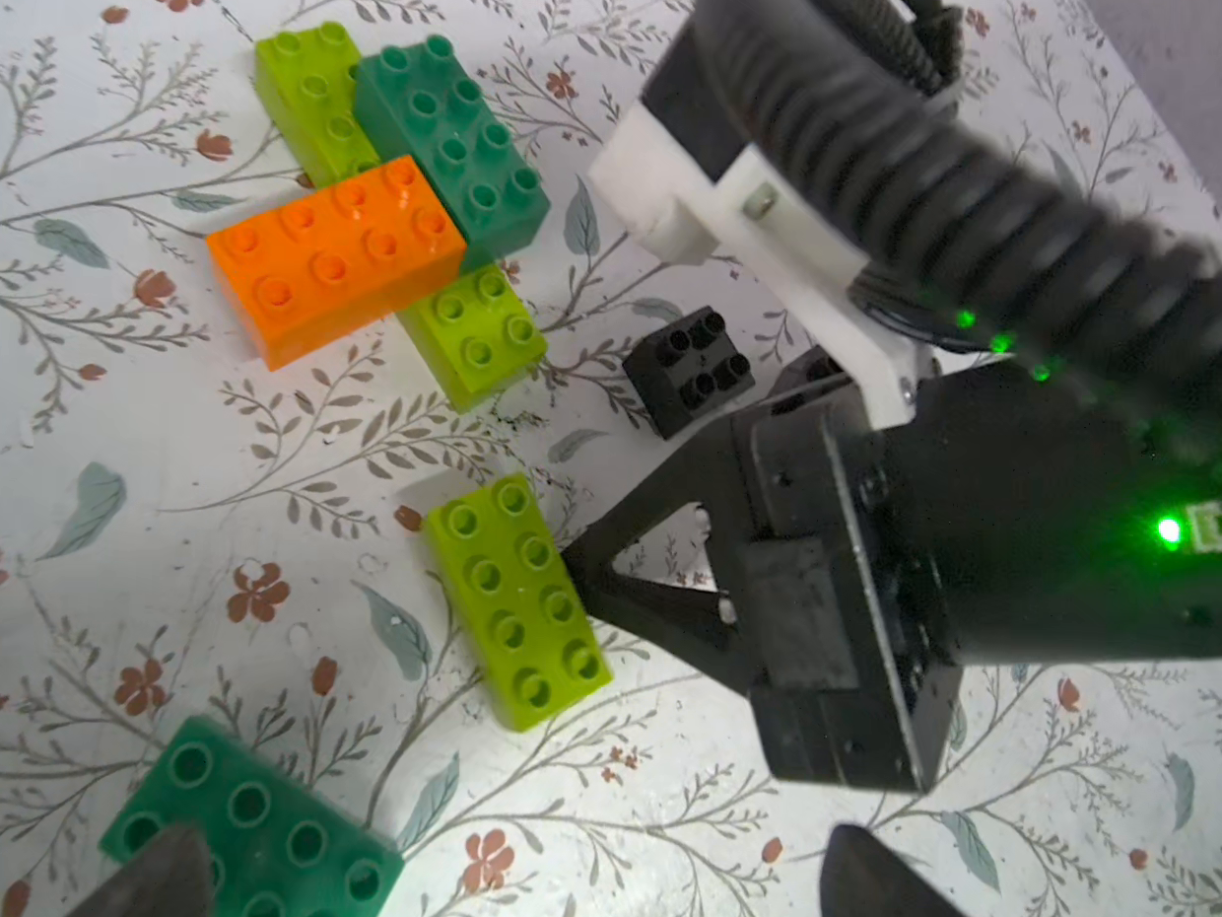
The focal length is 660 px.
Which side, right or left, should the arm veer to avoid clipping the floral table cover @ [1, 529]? right
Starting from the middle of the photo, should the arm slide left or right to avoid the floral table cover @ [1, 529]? right
